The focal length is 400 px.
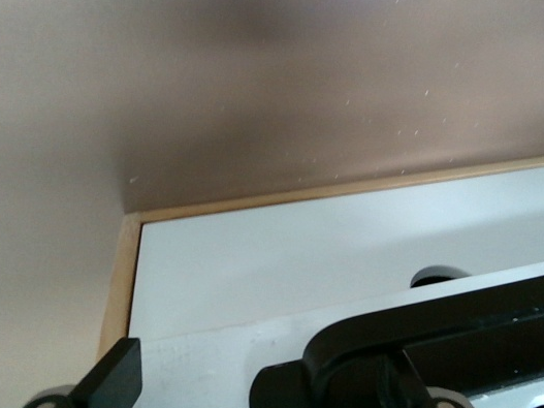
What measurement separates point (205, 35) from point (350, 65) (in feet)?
0.287

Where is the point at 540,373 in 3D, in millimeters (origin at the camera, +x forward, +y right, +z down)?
(160, 110, 69)

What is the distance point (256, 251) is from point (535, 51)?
0.228m

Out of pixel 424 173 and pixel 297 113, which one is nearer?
pixel 297 113

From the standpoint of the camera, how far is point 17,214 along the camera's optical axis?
0.251 m

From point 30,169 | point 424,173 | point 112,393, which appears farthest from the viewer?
point 424,173

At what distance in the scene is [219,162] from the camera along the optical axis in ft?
0.861

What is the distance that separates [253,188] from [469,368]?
173 mm

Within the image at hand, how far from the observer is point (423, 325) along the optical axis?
134 mm

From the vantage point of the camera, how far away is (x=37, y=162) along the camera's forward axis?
23.6 centimetres

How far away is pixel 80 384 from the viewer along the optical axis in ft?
0.392

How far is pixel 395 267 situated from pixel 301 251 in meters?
0.058

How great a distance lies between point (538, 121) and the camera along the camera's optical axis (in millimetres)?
295

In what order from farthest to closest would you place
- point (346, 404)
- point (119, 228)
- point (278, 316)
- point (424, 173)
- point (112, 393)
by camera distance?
point (424, 173) → point (119, 228) → point (278, 316) → point (346, 404) → point (112, 393)

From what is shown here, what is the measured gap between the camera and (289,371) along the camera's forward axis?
0.515 feet

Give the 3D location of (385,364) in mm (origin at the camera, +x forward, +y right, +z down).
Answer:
(132, 38, 53)

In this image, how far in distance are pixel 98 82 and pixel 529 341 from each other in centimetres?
24.0

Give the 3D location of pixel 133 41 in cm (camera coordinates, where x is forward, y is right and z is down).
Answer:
(20.8, -7.2, -8.5)

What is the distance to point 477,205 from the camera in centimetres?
28.2

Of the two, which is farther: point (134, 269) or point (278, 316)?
point (134, 269)

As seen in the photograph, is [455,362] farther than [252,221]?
No

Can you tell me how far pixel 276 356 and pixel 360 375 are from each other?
0.124ft

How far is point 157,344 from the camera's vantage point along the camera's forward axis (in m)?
0.183
